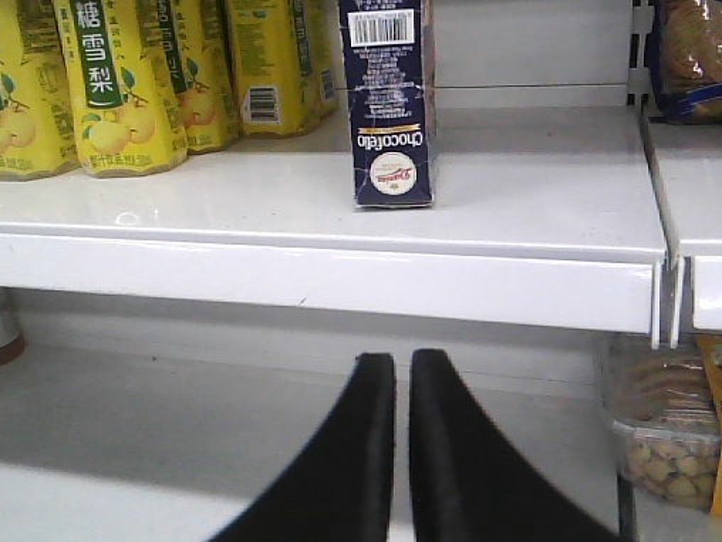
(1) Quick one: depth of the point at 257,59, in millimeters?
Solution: 540 millimeters
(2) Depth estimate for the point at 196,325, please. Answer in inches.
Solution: 33.0 inches
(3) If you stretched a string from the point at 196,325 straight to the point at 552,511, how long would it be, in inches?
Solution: 31.3 inches
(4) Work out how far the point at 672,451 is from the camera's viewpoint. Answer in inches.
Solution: 21.0 inches
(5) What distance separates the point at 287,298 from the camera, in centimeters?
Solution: 33.9 centimeters
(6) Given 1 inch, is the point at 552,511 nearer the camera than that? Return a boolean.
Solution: false
